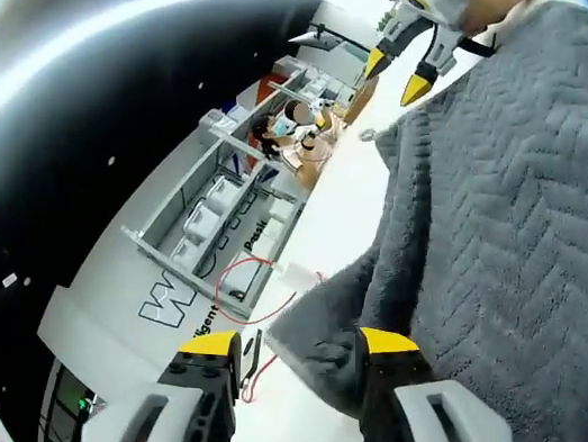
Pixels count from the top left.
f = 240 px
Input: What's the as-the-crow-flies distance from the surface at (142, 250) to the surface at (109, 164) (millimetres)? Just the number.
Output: 1031
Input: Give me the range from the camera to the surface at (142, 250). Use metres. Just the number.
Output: 2.272
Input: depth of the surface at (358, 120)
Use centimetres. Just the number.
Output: 104.6
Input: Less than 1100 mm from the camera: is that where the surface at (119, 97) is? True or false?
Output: False
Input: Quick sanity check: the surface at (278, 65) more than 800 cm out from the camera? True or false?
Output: False
